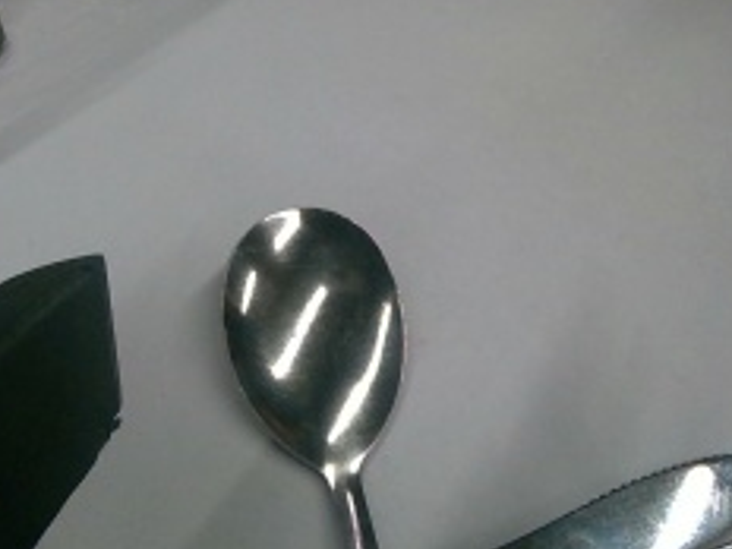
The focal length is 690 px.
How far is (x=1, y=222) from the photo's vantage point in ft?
0.500

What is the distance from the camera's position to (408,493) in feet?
0.417

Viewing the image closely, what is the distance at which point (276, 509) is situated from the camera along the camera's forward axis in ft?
0.404

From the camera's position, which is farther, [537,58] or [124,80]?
[537,58]

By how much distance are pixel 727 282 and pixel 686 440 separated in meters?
0.047

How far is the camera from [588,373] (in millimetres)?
146

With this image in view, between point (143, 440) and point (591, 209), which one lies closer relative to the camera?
point (143, 440)

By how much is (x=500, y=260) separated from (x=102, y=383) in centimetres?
10.3

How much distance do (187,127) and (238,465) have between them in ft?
0.295

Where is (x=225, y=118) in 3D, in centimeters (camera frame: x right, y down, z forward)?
(-3.7, -4.1, 17.9)

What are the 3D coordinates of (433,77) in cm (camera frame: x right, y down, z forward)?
(2.0, -5.8, 19.8)

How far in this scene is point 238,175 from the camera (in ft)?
0.550

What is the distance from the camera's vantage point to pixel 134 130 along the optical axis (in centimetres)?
17.3

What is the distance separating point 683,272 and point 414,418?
3.10 inches

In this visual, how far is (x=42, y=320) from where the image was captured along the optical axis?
71mm

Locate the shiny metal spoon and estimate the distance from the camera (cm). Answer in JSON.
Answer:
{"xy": [323, 336], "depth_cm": 13.4}

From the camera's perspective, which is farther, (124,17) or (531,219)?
(124,17)

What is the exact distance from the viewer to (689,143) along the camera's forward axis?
19.3 cm
